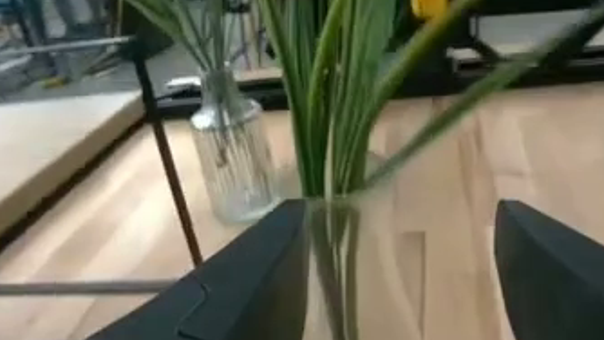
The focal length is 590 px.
### checking depth order, the spot at <425, 203> or the spot at <283, 304> nearer the camera?
The spot at <283, 304>

### Let me know the depth of the spot at <453, 198>. Report lengths in millimetres. No need to be exact.
470 mm

### Does the spot at <552, 286> lie farther from the camera than the spot at <557, 85>? Write 1 for yes and 0 for no.
0

### Please compute the straight-line distance between the spot at <425, 203> and the spot at <552, 286>. Report lengths in millimetres. No need to be exact.
395 mm

### Is the spot at <583, 154> more than 1000 mm from where the picture was taken? Write 1 for yes and 0 for no.
0

### Say the depth of the spot at <415, 165>. Report lengths in millimetres. No need to be exact.
537 mm

